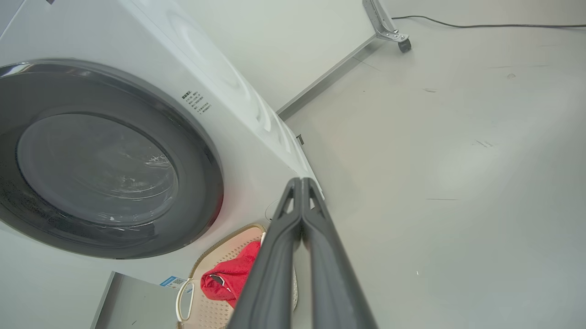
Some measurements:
Who's closer to the camera, the spot at (378, 199) or the spot at (499, 249)?
(1) the spot at (499, 249)
(2) the spot at (378, 199)
(1)
Tell me the distance from the viewpoint to the spot at (53, 214).
(1) 0.468 metres
(2) 0.237 metres
(1)
Determine the distance from the spot at (53, 214) to the spot at (499, 249).
(1) 0.399 metres
(2) 0.874 metres
(3) 0.083 metres
(4) 0.182 metres
(2)
